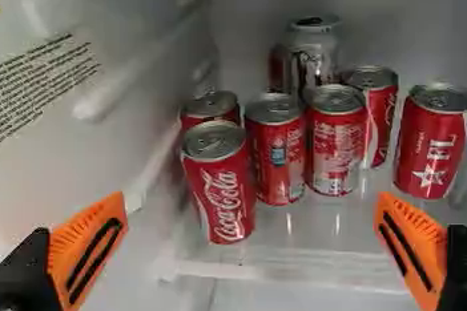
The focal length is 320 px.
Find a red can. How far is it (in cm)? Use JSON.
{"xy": [439, 110], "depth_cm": 26.5}
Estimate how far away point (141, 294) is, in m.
0.261
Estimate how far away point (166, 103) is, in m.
0.299
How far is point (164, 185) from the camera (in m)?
0.289
